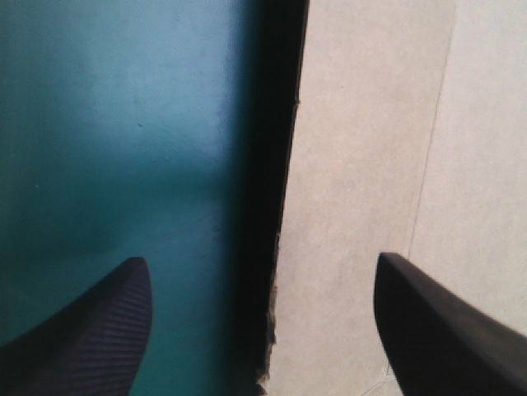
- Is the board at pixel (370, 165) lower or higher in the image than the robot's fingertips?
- higher
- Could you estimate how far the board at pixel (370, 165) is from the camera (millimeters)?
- 177 millimetres
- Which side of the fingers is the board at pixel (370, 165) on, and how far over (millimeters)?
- 47 millimetres right
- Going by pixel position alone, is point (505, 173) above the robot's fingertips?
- yes
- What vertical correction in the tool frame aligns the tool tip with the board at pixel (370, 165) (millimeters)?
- 14 millimetres up
